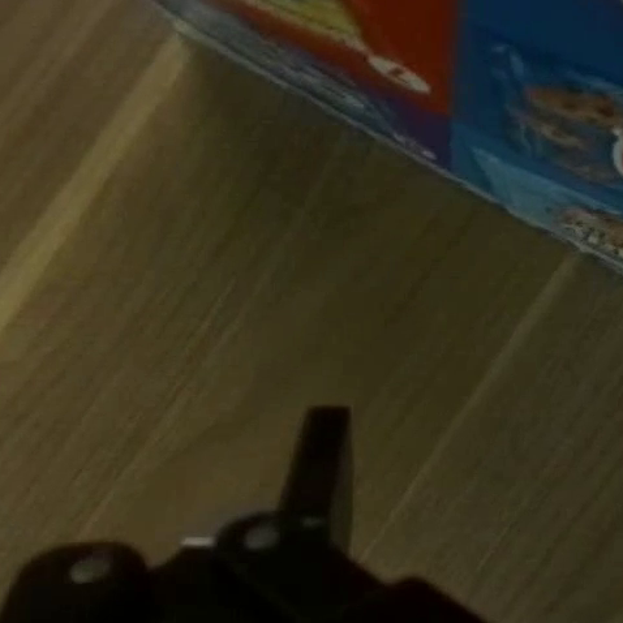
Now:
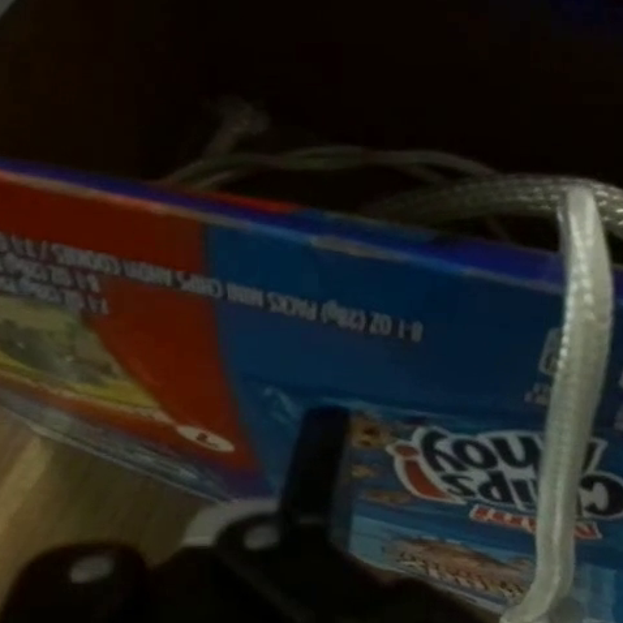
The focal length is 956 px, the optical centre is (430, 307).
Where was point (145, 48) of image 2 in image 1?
out of view
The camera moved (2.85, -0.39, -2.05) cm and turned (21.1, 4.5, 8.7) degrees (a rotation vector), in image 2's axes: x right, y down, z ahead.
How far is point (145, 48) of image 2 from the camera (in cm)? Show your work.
In image 1: out of view, so can't triangulate
Estimated depth ≈ 34.6 cm
